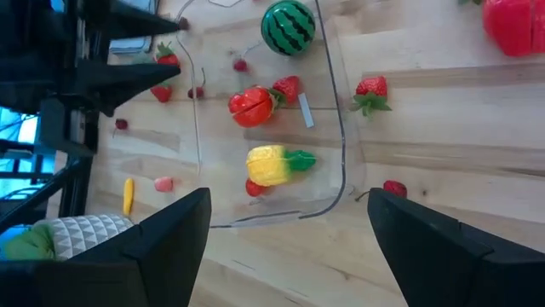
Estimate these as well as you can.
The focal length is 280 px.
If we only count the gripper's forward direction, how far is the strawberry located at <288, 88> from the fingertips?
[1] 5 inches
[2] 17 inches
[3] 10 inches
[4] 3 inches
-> 3
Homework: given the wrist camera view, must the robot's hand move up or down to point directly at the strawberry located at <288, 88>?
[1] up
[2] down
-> 1
